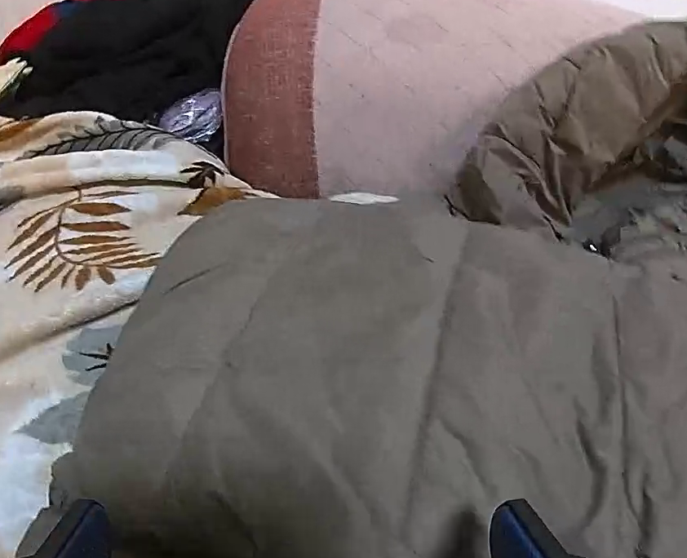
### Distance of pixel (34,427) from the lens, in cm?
Pixel (34,427) lies at roughly 21 cm from the camera.

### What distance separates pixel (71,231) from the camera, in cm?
From the lens, pixel (71,231) is about 36 cm away.

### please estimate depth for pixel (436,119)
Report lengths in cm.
The range from the camera to pixel (436,119) is 41 cm.

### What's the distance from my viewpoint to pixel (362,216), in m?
The estimated depth of pixel (362,216) from the camera is 0.23 m.

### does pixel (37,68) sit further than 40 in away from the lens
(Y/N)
N

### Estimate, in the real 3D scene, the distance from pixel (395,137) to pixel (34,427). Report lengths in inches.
The estimated distance from pixel (34,427) to pixel (395,137) is 14 in.

